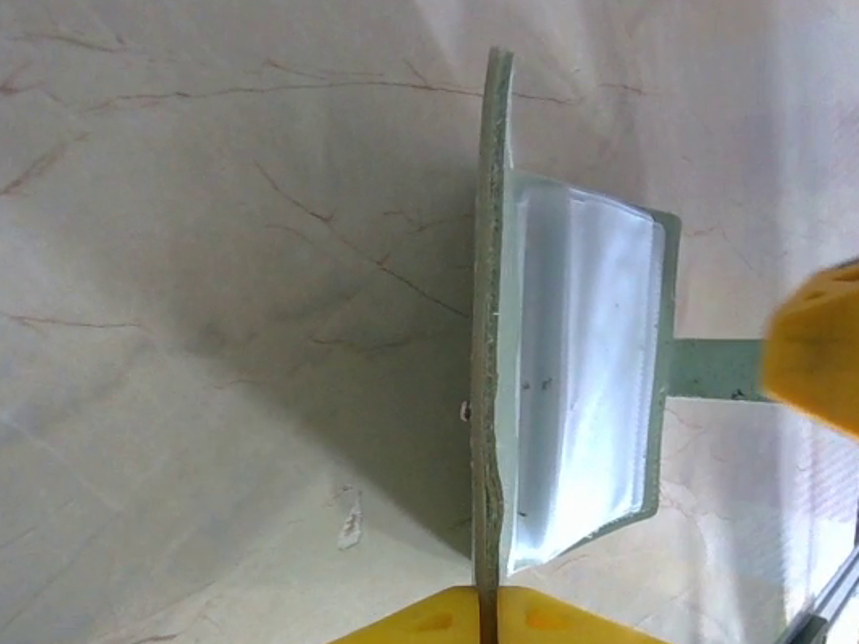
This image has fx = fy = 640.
the card holder located at <572, 383> separation from fingertips (centimeters) = 8.1
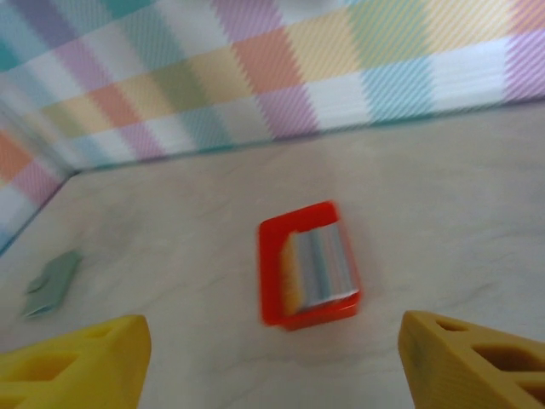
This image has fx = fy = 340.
the red box located at <271, 277> separation from fingertips (centimeters) = 26.7
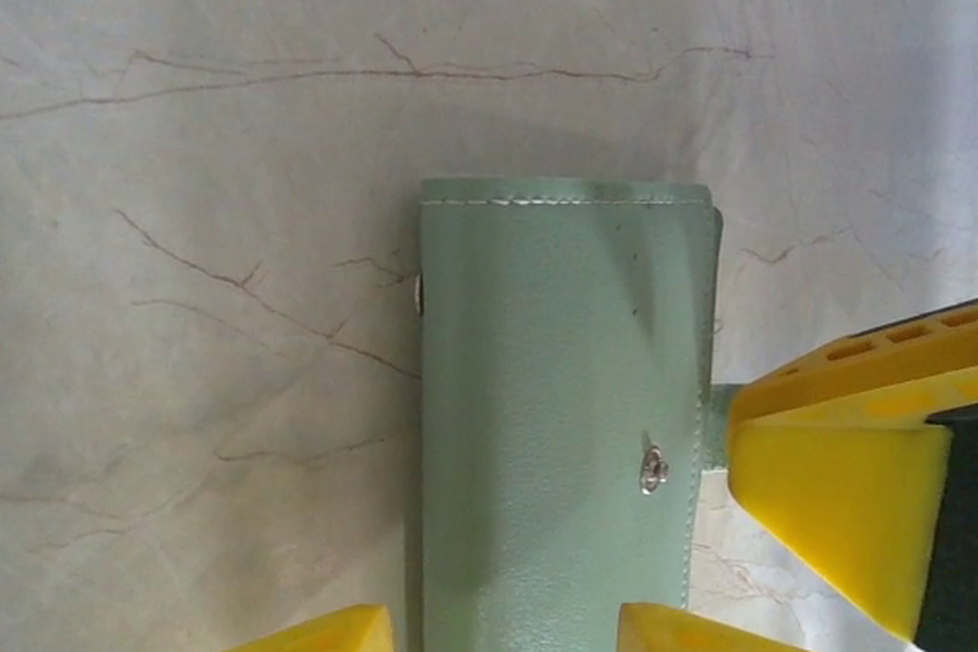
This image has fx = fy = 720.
the card holder located at <545, 407> separation from fingertips (centimeters) = 3.5
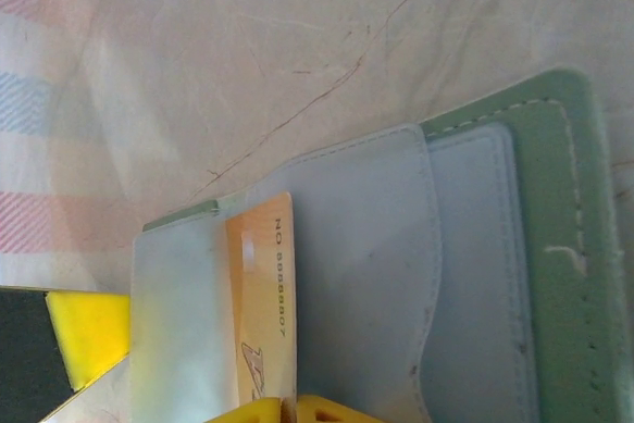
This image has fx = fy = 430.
the gold card located at <261, 290> separation from fingertips (centimeters) = 3.1
